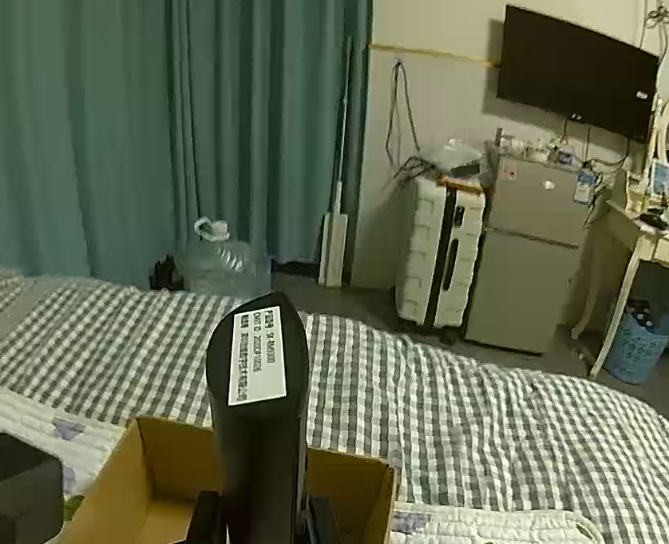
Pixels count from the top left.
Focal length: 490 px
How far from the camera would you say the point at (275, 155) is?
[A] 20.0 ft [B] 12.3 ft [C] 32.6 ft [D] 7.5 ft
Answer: D
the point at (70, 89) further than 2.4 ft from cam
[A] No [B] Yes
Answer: B
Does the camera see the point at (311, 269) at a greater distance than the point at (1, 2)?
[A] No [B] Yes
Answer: B
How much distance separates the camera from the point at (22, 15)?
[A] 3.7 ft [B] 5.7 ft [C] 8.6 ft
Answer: A
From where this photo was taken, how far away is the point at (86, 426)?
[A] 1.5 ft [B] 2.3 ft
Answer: A
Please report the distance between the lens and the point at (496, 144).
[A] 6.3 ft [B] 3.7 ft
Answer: A
